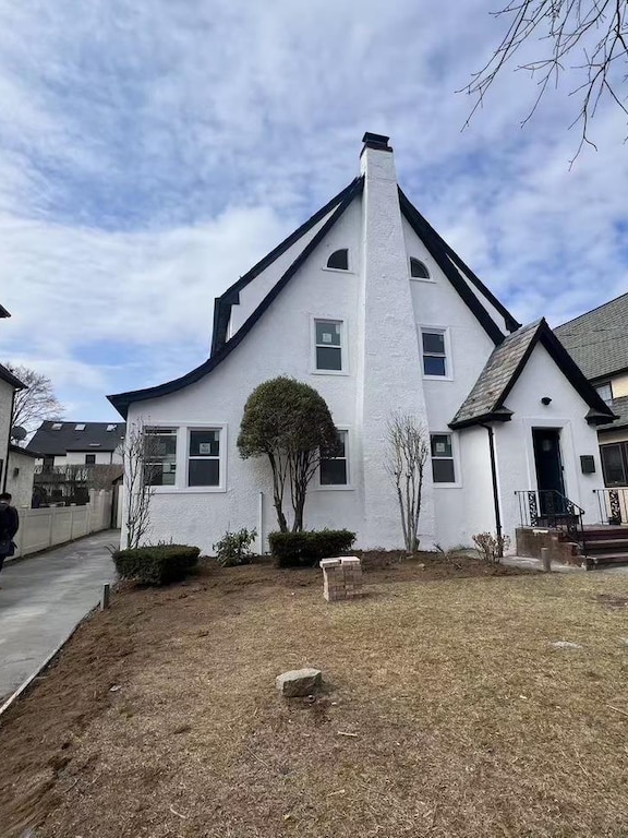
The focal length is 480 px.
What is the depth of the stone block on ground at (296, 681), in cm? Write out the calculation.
Opposite edges: (276, 687), (322, 679)
Real size ≈ 37.2 cm
Apparent size = √((322 - 276)² + (687 - 679)²) = 47 px
Depth = focal length × real size / apparent size = 480 × 37.2 / 47 = 379.9 cm
